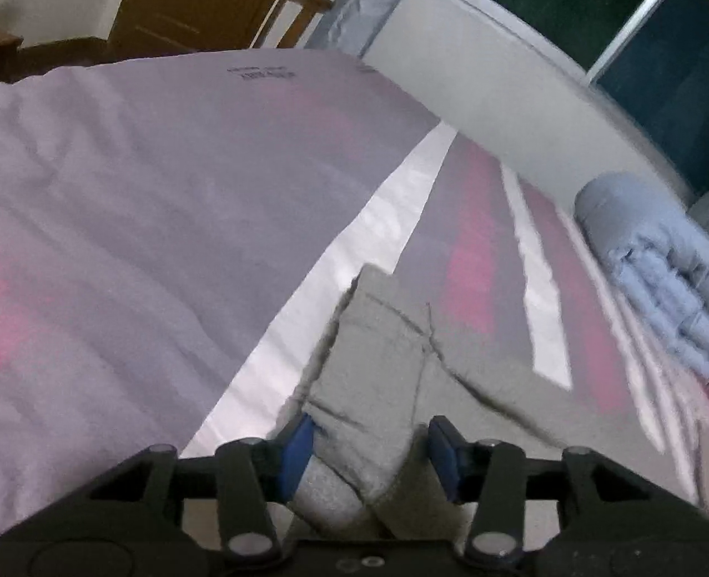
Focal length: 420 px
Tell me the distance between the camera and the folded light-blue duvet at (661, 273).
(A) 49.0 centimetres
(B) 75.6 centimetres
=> B
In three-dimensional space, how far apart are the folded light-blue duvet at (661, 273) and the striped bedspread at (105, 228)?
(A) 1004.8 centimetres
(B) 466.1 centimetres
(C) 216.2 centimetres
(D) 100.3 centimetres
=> D
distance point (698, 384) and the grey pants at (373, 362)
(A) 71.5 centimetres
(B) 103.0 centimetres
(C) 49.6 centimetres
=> B
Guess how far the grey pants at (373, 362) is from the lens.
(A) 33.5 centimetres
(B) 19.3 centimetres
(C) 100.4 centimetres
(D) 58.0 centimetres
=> B
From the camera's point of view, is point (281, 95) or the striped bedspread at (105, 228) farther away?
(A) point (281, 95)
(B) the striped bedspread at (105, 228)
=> A
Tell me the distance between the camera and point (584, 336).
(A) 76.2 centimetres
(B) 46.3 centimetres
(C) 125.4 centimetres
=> B
